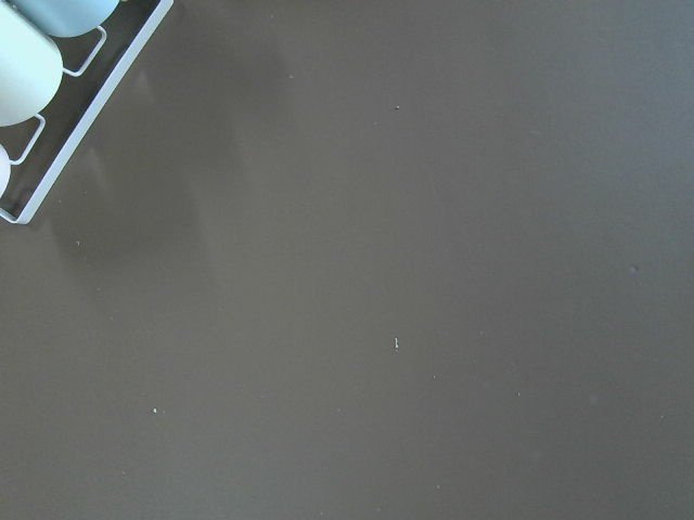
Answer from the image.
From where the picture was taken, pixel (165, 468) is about 41.6 centimetres away.
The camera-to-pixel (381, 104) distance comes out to 40.9 centimetres.
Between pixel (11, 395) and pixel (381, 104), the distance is 39.0 centimetres.
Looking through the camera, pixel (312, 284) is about 41.2 centimetres away.
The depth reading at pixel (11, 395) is 41.9 centimetres.
